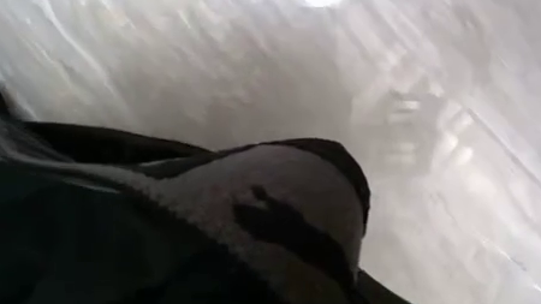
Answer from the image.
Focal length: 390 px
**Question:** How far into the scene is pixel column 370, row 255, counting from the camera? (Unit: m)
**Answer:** 0.162

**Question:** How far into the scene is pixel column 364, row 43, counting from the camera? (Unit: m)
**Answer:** 0.141

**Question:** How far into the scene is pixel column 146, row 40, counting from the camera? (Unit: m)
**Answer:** 0.143

